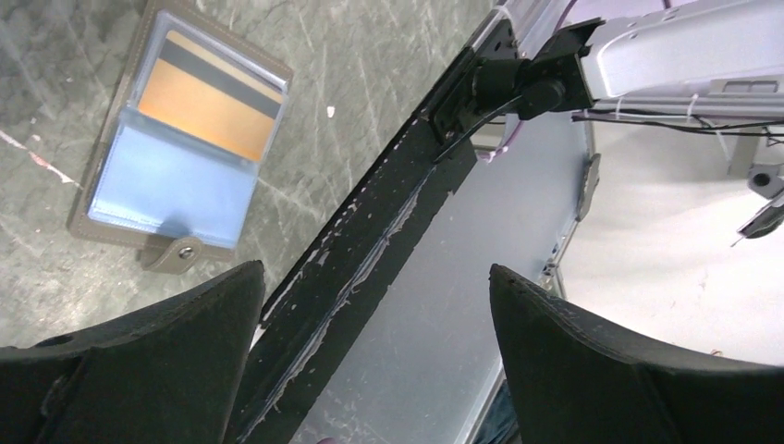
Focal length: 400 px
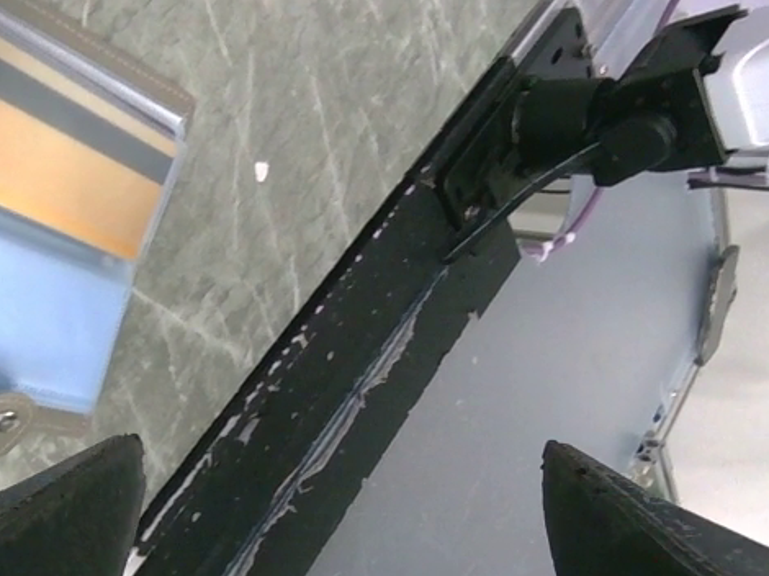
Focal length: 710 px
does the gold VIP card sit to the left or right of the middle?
left
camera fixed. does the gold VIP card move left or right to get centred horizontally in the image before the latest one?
right
